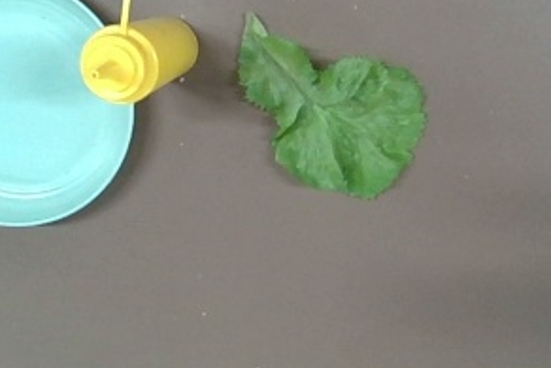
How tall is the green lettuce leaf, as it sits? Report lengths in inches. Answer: 0.8 in
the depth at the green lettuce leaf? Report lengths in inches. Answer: 22.7 in
